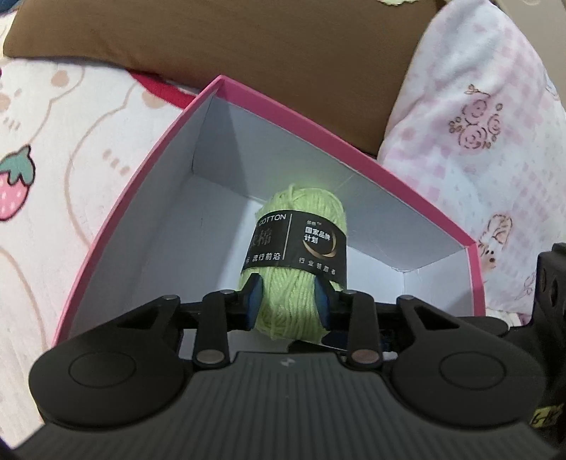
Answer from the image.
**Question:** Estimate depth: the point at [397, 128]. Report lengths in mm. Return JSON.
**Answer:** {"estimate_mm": 268}

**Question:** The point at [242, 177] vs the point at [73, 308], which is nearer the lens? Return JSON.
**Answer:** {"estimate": "point at [73, 308]"}

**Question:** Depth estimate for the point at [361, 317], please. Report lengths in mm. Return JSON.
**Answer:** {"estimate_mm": 80}

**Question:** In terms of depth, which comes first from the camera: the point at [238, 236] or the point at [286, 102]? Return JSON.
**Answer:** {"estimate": "point at [238, 236]"}

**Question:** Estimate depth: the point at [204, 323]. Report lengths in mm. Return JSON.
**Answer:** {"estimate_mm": 77}

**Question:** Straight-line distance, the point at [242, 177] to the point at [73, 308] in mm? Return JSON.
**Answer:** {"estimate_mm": 177}

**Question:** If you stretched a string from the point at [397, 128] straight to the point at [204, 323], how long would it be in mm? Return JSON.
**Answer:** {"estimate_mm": 279}

